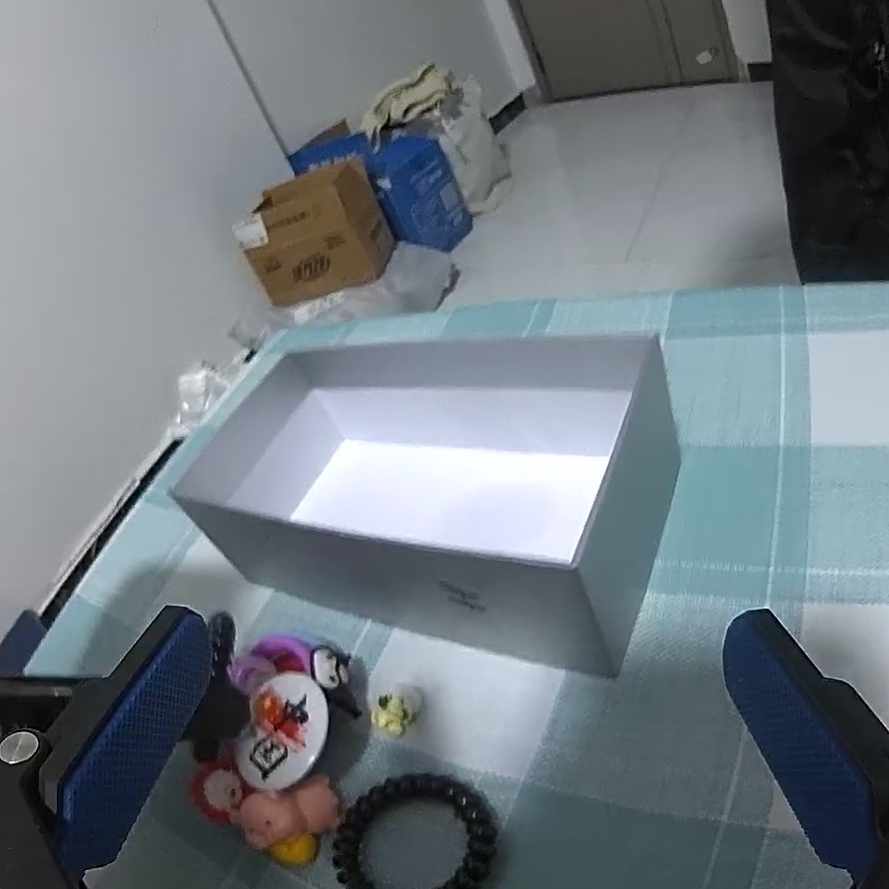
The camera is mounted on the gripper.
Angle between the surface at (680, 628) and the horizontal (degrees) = 0°
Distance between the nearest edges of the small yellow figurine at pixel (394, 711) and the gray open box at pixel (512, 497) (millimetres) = 19 mm
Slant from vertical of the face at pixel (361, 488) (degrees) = 87°
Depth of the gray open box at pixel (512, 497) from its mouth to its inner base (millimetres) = 61 mm
